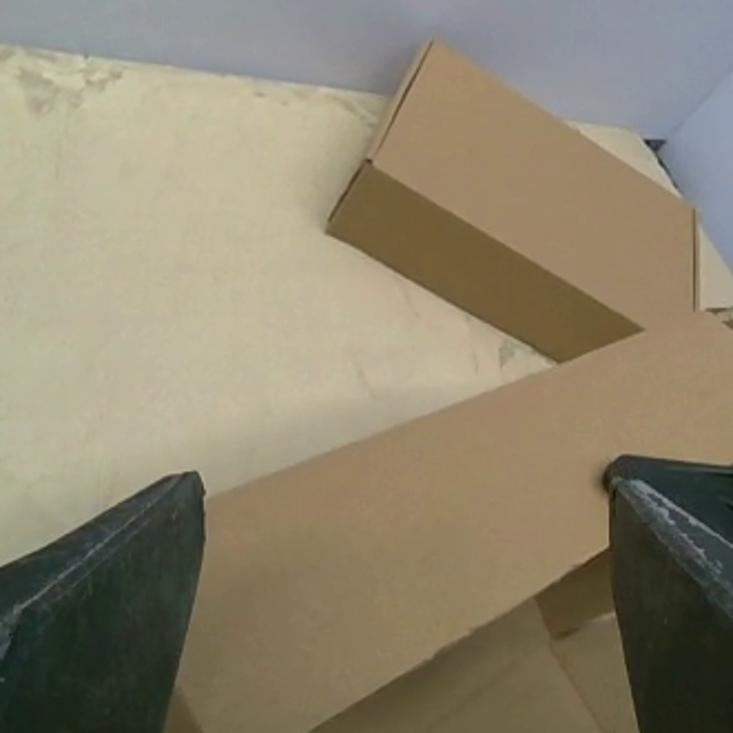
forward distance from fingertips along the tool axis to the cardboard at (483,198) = 38 cm.
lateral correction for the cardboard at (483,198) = 3 cm to the right.
